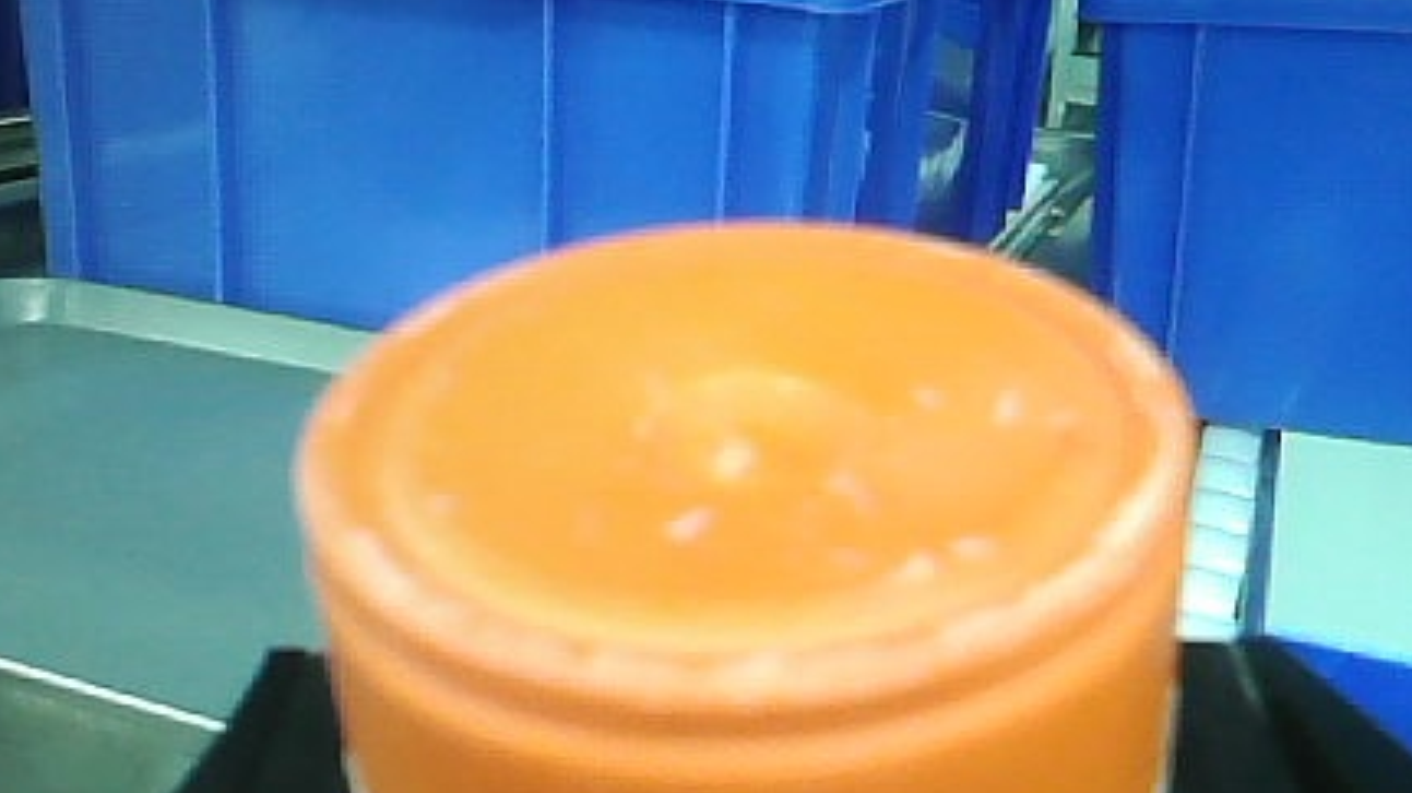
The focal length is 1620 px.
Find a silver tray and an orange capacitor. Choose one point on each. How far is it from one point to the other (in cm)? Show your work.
Silver tray: at (1, 466), depth ~ 49.3 cm
Orange capacitor: at (745, 627), depth ~ 7.0 cm
Difference across the image ~ 22.9 cm
Depth difference = 49.3 - 7.0 = 42.3 cm
Distance = sqrt(difference across the image**2 + depth difference**2) = sqrt(22.9**2 + 42.3**2) = 48.1 cm
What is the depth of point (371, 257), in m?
0.607
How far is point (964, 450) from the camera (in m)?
0.081
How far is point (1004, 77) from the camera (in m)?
0.817
